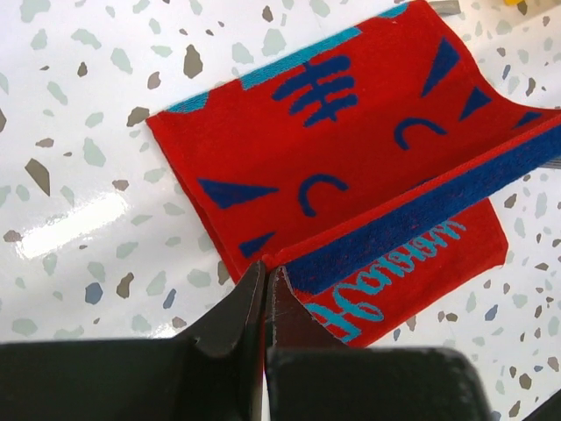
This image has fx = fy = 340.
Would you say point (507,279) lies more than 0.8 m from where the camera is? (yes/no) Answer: no
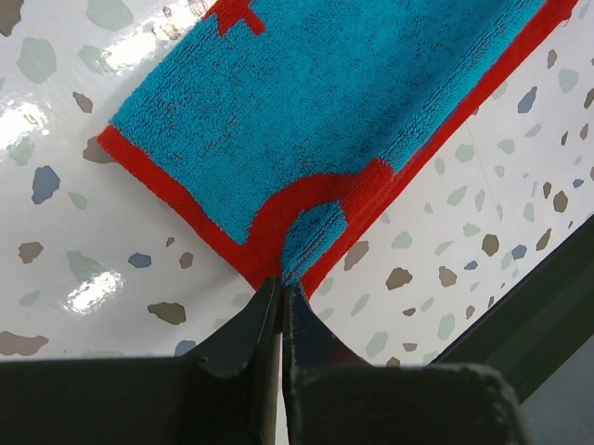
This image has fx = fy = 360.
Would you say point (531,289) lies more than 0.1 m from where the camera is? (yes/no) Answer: yes
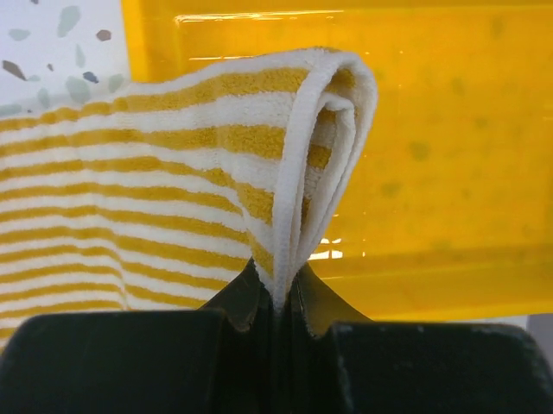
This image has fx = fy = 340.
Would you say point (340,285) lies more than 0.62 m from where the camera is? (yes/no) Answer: no
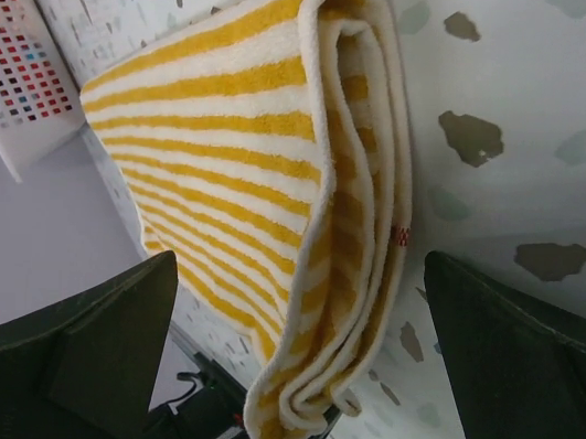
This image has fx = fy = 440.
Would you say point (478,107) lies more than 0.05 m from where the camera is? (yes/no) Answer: yes
